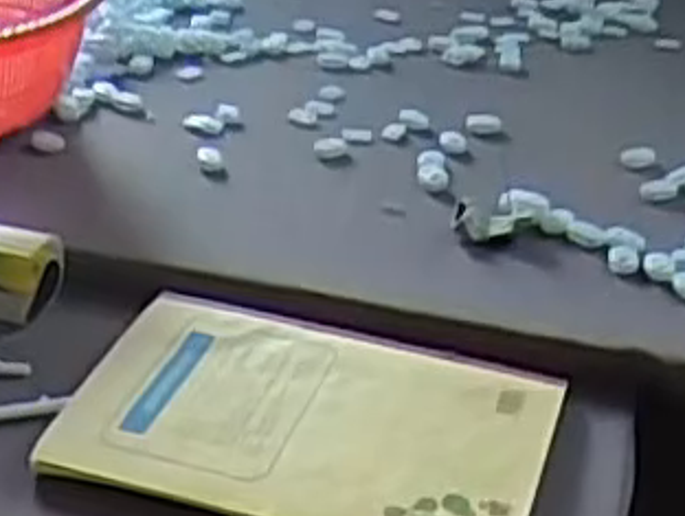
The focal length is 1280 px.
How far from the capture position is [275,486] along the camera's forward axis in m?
0.534

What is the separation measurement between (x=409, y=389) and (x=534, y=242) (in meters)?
0.158

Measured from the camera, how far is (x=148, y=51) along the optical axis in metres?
0.948

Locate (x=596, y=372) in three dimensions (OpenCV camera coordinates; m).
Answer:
(0.122, 0.055, 0.622)

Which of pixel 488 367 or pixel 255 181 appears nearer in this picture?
pixel 488 367

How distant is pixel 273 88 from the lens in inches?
35.77

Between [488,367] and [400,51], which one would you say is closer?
[488,367]

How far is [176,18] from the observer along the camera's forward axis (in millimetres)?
1017

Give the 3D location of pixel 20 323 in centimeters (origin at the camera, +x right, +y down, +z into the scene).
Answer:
(-16.8, 3.4, 66.2)

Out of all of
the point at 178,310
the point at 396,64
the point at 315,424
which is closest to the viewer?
the point at 315,424

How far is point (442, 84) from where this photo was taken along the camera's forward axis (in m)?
0.937

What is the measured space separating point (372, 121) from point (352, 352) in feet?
0.919

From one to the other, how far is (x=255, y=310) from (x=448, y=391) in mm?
114

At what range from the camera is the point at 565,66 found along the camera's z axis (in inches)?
38.61

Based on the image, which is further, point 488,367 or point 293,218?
point 293,218

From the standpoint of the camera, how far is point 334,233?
764 millimetres

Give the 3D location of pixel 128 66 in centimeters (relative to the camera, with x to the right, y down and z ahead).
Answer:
(-15.4, -13.8, 92.3)

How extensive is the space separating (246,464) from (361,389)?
7.9cm

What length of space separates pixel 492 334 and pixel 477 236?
0.300ft

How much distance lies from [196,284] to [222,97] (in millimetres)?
229

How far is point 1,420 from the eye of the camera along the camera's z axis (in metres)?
0.585

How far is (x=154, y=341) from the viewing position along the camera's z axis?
63.1 cm

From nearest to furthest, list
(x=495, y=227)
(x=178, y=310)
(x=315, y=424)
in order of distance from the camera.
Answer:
(x=315, y=424), (x=178, y=310), (x=495, y=227)
